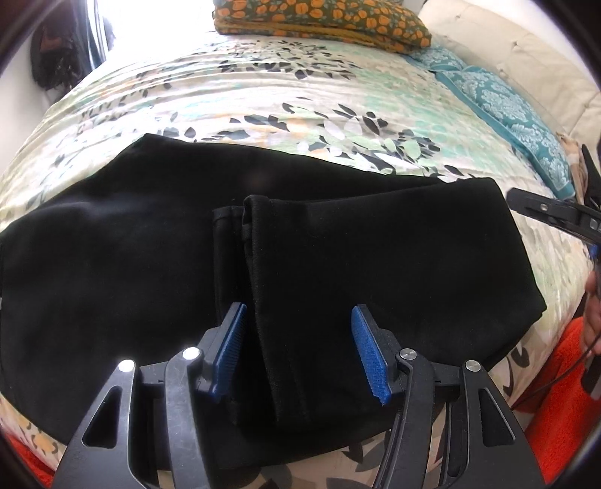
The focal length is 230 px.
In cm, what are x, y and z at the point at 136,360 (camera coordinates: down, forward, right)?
(6.3, 9.6, -9.1)

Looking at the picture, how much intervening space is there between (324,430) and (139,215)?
173mm

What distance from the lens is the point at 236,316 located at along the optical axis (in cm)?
10.1

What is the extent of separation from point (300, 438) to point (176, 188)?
175mm

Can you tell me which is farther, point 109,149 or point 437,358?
point 109,149

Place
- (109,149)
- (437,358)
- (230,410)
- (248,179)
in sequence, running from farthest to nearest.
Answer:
(109,149) → (248,179) → (437,358) → (230,410)

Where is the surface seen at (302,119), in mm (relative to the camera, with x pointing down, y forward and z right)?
(-163, 260, 6)

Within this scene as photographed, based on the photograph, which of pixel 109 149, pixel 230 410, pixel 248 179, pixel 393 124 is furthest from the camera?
pixel 393 124

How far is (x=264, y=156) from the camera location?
0.543ft

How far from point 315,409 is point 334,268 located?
0.077m

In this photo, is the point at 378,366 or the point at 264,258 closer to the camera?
the point at 378,366

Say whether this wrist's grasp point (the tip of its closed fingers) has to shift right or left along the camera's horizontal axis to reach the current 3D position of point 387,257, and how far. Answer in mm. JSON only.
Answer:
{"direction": "right", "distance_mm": 57}

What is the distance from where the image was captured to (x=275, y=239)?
0.119 metres

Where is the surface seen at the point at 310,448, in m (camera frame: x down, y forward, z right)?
(0.101, 0.085, 0.007)

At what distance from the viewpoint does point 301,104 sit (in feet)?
0.933

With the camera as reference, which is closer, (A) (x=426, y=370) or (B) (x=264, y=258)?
(A) (x=426, y=370)

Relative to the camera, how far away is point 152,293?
11.4 centimetres

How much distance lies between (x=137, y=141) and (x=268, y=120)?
15.4 cm

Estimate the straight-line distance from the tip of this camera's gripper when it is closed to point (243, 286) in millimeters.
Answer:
34

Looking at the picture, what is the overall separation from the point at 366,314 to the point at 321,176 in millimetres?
110

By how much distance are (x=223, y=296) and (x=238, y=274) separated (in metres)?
0.015

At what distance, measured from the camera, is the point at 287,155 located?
0.559 ft

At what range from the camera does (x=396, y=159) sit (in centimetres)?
24.3

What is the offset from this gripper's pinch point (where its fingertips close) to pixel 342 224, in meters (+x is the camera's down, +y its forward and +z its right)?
(-0.050, 0.012, 0.028)

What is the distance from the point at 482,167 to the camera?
29.0cm

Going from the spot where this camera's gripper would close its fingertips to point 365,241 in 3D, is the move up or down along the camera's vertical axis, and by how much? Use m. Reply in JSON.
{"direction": "up", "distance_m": 0.039}

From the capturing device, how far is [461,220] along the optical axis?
0.508ft
